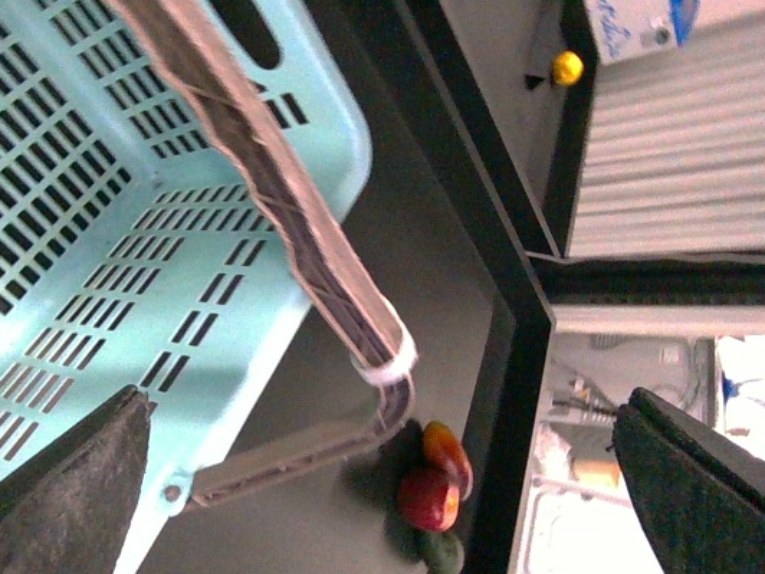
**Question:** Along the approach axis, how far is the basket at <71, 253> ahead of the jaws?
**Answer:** Roughly 297 millimetres.

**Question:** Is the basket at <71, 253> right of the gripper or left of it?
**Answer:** left

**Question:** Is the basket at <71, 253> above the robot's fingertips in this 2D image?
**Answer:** Yes.

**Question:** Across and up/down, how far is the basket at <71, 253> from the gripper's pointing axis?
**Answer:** 196 millimetres to the left, 122 millimetres down.

